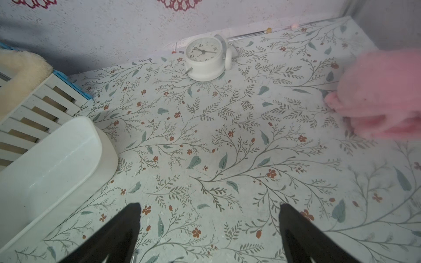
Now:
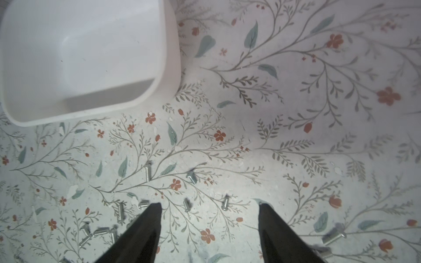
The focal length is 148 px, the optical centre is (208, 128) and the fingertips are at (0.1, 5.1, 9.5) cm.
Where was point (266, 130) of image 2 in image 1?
[230, 232]
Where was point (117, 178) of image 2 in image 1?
out of view
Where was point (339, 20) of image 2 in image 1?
[273, 161]
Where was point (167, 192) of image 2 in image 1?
out of view
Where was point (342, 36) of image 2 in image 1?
[275, 171]
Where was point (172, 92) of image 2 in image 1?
[166, 191]
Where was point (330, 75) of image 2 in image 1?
[271, 196]
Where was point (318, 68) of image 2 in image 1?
[263, 189]
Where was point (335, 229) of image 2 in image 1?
out of view
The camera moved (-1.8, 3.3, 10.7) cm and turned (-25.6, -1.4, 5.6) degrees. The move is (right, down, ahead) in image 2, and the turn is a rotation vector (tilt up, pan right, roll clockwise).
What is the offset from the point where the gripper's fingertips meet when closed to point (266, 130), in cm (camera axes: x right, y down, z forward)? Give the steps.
Same point in image 1: (230, 232)
Lens distortion: small
With the camera's turn undone = (230, 232) rotated by (25.6, 1.4, -5.6) degrees = (235, 151)
Shift in x = 235 - 266 = -31 px
Pixels from centre = 235 - 208 = 27 px
Depth = (focal length · move right - pixels from centre · move ahead) / shift = (148 · (-1.8) - 27 · 10.7) / (-31) = (-266.4 - 288.9) / (-31) = -555.3 / (-31) = 17.9 cm
Right of the camera = (x - centre x) · depth / focal length = (266 - 208) · 17.9 / 148 = 7.0 cm
Down from the camera = (y - centre y) · depth / focal length = (130 - 128) · 17.9 / 148 = 0.2 cm
From the fingertips = (right, down, depth) - fingertips = (7.0, 0.2, 17.9) - (0.1, 5.1, 9.5) = (6.9, -4.9, 8.4) cm
Between the fingers? no
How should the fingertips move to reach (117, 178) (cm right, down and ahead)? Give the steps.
Same point in image 1: out of view, so can't triangulate
Estimated depth ≈ 22.8 cm
Right of the camera ≈ -14.1 cm
Down from the camera ≈ 7.2 cm
From the fingertips = (right, down, depth) - fingertips = (-14.1, 7.2, 22.8) - (0.1, 5.1, 9.5) = (-14.2, 2.1, 13.3) cm
Between the fingers? no
